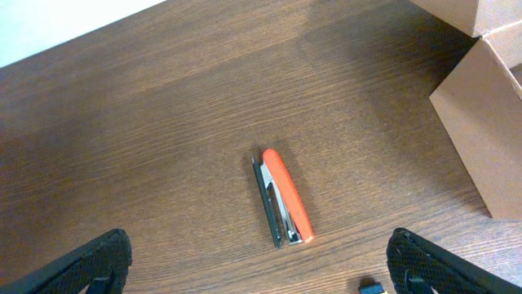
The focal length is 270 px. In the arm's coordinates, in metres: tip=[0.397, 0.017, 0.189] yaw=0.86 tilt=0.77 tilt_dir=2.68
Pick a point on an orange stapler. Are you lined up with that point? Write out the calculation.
Orange stapler: pixel (272, 175)
Spot straight below the gripper: (302, 231)
Error right in the image ≈ -0.028 m
Error up in the image ≈ 0.056 m
Image right, in the arm's axes = (cos(yaw), sin(yaw)) = (cos(0.86), sin(0.86)) = (0.652, 0.758)
Image up, in the arm's axes = (-sin(yaw), cos(yaw)) = (-0.758, 0.652)
Move = error right × image right + error up × image up = -0.028 × (0.652, 0.758) + 0.056 × (-0.758, 0.652) = (-0.061, 0.015) m
New position = tip + move = (0.397, 0.017) + (-0.061, 0.015) = (0.336, 0.032) m
Length of the move = √((-0.061)² + 0.015²) = 0.063 m
Lined up (within 0.02 m)? 0.063 ≥ 0.02, so no
